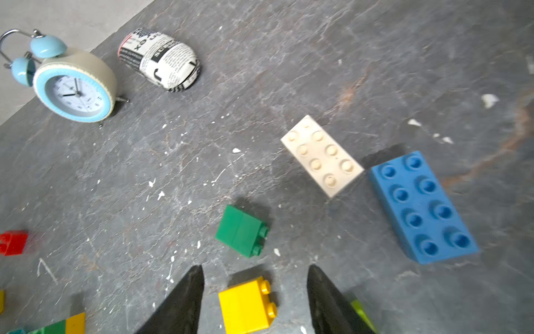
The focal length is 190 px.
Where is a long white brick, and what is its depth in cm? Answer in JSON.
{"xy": [321, 155], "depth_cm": 15.3}
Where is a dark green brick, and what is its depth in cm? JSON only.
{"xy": [241, 231], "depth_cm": 16.8}
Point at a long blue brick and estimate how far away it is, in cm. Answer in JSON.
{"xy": [422, 208], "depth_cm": 12.1}
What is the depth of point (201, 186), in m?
0.21
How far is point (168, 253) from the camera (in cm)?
21.0
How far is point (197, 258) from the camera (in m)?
0.20
